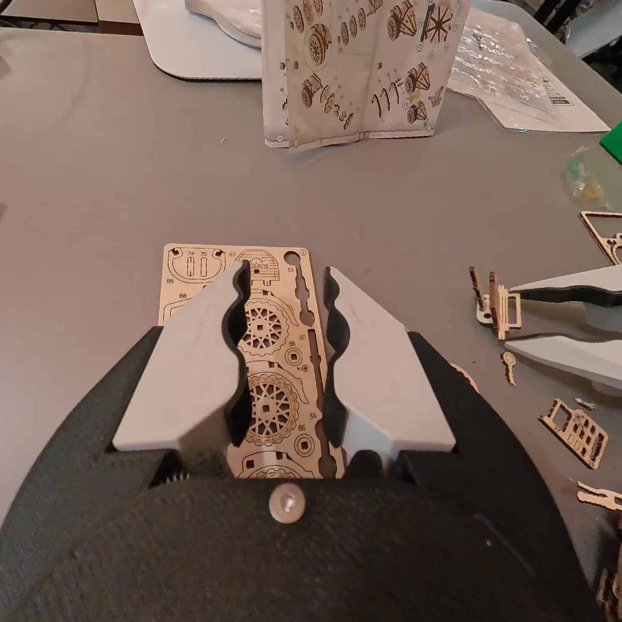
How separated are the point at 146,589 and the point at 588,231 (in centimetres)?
39.5

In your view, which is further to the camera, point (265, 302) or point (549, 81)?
point (549, 81)

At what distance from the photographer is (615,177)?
0.354 metres

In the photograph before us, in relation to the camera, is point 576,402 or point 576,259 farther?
point 576,259

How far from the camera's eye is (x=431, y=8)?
0.227 m

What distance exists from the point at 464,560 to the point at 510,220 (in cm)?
29.7

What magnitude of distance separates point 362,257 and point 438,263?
6.1cm

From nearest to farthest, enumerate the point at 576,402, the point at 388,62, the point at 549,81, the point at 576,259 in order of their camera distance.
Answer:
the point at 576,402
the point at 388,62
the point at 576,259
the point at 549,81

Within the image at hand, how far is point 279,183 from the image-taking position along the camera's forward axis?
0.734ft

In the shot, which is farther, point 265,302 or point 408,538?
point 265,302

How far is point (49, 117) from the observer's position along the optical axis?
0.193 m

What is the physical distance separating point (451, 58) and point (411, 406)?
1.045ft

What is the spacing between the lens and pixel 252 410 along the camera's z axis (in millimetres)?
153

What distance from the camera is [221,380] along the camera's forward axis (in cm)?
7.6

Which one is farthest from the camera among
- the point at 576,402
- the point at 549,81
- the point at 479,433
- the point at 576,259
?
the point at 549,81

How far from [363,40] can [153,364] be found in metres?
0.262

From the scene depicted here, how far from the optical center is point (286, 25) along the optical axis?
175mm

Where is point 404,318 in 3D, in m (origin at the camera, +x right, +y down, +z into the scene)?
(0.060, 0.004, 0.203)

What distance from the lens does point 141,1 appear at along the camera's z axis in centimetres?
26.7

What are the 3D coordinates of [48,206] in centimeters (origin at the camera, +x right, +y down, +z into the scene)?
(-15.7, -6.2, 16.8)

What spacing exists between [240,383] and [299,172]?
0.670 ft

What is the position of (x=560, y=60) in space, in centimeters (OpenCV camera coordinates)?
(38.0, -38.6, 47.3)

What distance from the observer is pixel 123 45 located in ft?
0.792
